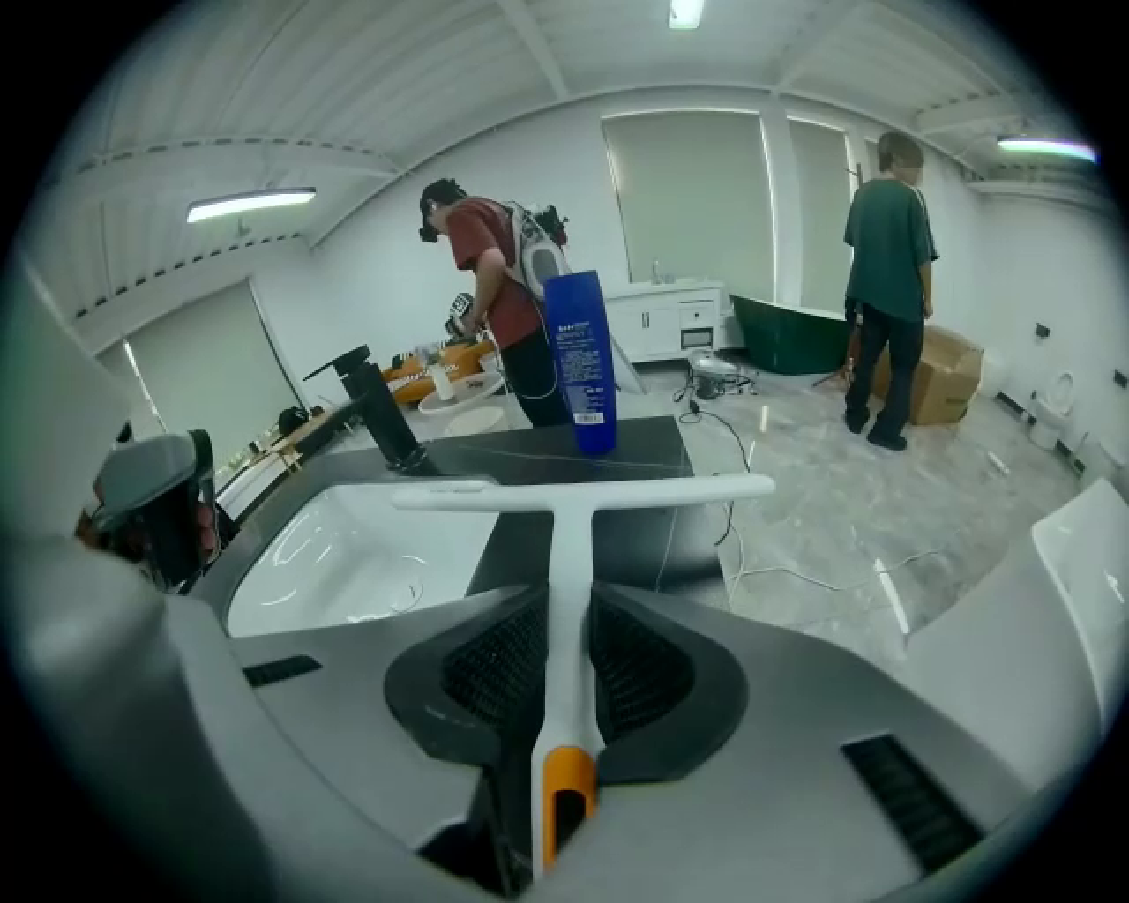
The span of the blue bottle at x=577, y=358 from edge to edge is 52 mm.
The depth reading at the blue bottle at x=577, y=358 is 234 mm.
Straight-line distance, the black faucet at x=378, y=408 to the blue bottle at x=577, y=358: 292 mm.
